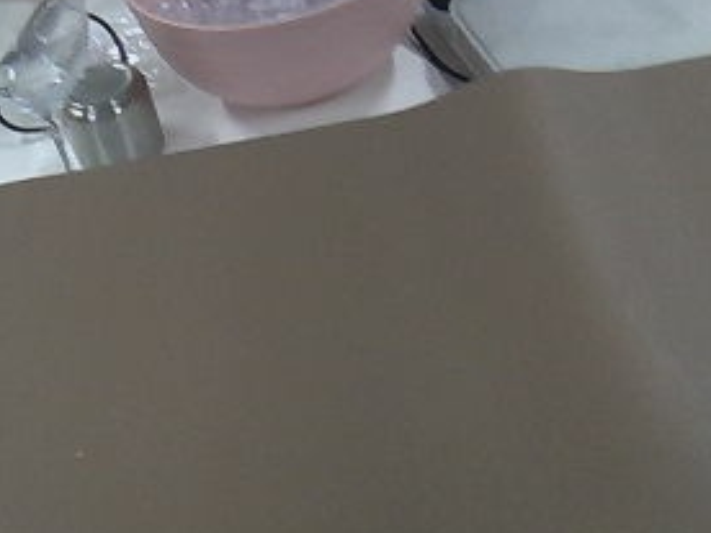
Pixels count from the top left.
Q: The spot at (34, 392): less than 86 cm from camera? Format: JSON
A: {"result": true}
Q: Check whether the distance from the camera to the spot at (42, 310) exceeds 100 cm. Format: JSON
A: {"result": false}
Q: how far apart the spot at (142, 284) and the spot at (588, 523)
In cm, please. Format: JSON
A: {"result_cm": 22.5}
